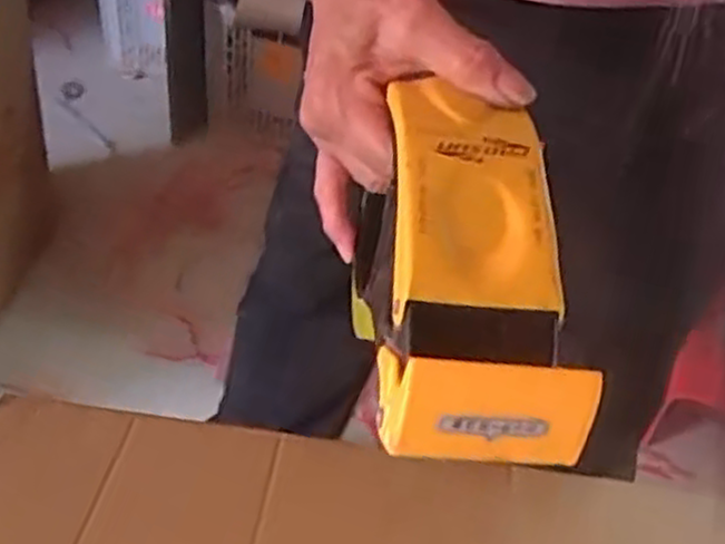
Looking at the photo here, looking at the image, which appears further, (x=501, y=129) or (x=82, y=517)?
(x=82, y=517)

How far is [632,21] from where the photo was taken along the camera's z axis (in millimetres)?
508

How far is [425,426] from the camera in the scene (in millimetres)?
270

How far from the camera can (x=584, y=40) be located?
0.519 m

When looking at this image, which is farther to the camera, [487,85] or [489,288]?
[487,85]

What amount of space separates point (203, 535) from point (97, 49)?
207.6 cm

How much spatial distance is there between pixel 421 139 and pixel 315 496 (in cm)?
25.8

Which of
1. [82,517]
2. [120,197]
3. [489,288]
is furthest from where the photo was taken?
[120,197]

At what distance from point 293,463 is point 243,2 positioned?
53.01 inches

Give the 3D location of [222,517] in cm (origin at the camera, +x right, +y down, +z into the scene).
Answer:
(-8.0, 14.0, 47.6)

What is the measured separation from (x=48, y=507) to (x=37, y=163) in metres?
1.109

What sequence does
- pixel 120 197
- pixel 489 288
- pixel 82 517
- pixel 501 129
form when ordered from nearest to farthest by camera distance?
pixel 489 288
pixel 501 129
pixel 82 517
pixel 120 197

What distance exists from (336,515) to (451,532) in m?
0.066

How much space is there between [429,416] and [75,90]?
6.794 feet

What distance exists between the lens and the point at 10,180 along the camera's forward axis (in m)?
1.324

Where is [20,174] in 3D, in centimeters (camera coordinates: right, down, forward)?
(-56.2, -16.0, 136.1)

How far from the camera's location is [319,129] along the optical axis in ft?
1.220

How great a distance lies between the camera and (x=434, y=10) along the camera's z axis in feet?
1.144

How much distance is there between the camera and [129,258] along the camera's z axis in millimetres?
1580

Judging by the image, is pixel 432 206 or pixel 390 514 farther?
pixel 390 514

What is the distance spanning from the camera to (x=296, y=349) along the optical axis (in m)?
0.858

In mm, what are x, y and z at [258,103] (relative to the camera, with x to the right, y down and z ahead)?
(-221, -360, 1792)

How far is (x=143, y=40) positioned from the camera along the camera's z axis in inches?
85.81
